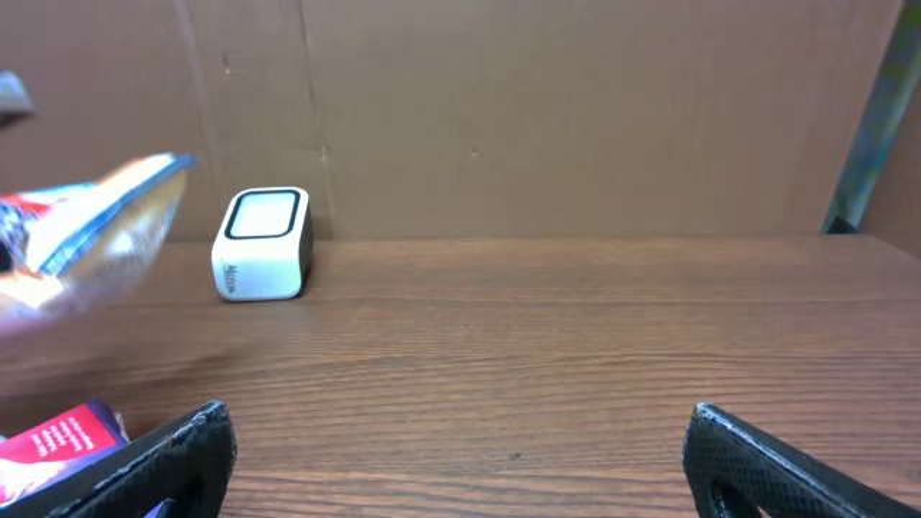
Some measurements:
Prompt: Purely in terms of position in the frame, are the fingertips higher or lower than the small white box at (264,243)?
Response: lower

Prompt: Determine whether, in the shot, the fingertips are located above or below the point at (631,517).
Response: above

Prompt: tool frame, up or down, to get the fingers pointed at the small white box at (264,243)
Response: down

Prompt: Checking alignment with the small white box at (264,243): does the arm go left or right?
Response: left

